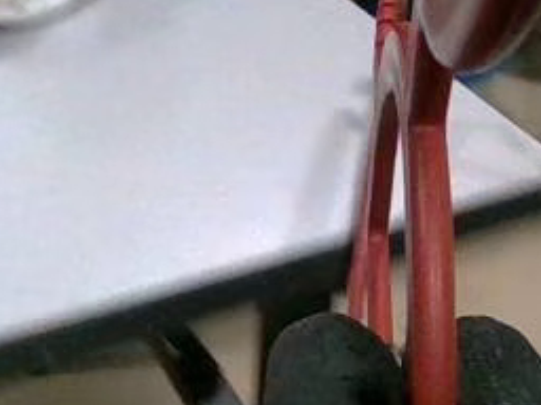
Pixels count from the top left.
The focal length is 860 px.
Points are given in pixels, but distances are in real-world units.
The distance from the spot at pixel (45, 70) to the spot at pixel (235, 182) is 8.6 cm.
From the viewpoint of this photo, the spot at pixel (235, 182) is 27.6 cm away.
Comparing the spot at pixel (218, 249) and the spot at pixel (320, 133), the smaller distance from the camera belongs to the spot at pixel (218, 249).
